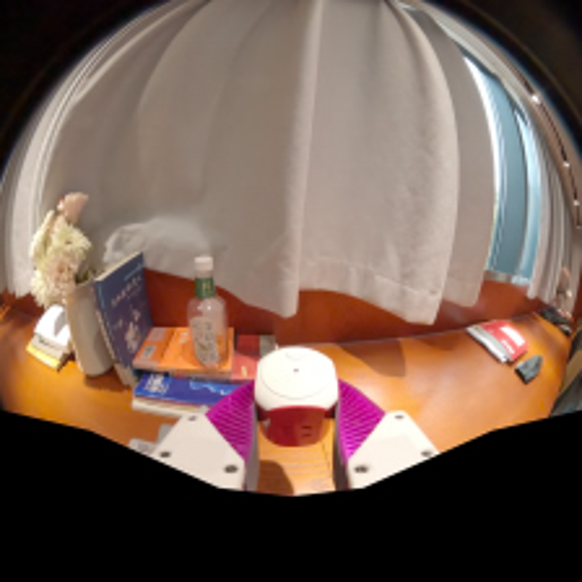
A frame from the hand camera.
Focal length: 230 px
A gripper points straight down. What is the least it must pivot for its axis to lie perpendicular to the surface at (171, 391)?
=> about 2°
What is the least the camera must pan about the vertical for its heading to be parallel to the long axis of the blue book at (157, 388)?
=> about 78°
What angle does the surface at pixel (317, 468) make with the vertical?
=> about 90°
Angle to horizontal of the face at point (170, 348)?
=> about 1°
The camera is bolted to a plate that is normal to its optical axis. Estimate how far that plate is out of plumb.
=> about 24°
